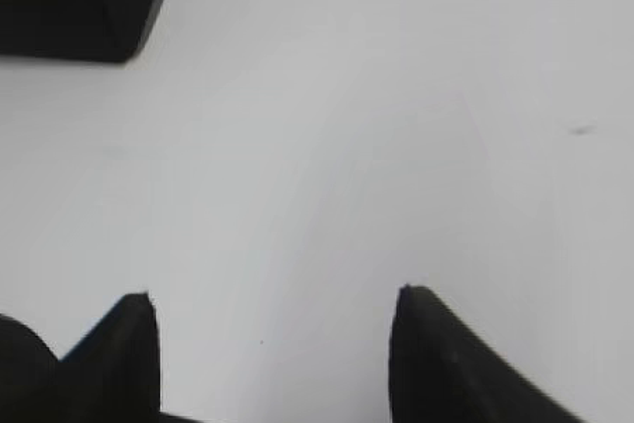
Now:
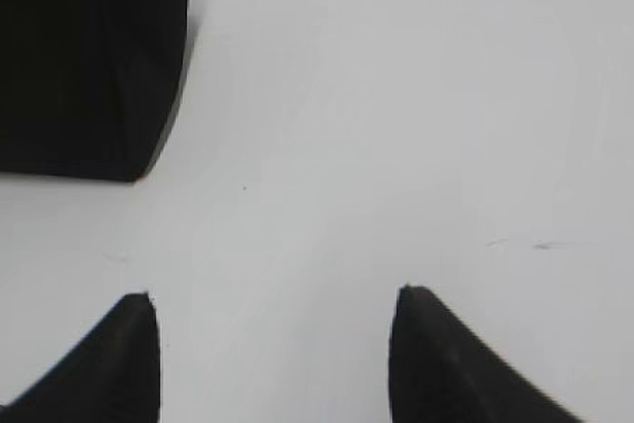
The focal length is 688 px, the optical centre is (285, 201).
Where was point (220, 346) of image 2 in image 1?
[223, 247]
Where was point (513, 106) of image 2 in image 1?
out of view
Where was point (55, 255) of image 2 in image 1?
[43, 148]
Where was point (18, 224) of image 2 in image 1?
[1, 113]
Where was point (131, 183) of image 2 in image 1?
[121, 64]
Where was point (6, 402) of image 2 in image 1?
[1, 307]
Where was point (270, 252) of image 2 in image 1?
[277, 143]
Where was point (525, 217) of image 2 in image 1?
[564, 98]
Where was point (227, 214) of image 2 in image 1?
[228, 100]
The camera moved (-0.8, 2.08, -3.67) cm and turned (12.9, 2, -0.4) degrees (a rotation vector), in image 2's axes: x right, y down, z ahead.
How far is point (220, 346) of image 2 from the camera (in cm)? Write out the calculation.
Same point in image 1: (223, 247)
Lens distortion: small
Corrected for the turn = (223, 247) rotated by (-12.9, -2, 0.4) degrees = (195, 408)
Disparity in y = 408 − 346 = 62 px
Pixels from centre = 408 − 201 = 207 px
Depth = (focal length × move down − pixels from centre × move ahead) ÷ disparity = (688 × 2.08 − 207 × (-3.67)) ÷ 62 = (1431.04 − (-759.69)) ÷ 62 = 2190.73 ÷ 62 = 35.3 cm
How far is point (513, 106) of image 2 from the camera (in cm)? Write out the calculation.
Same point in image 1: out of view, so can't triangulate
Estimated depth ≈ 44.5 cm
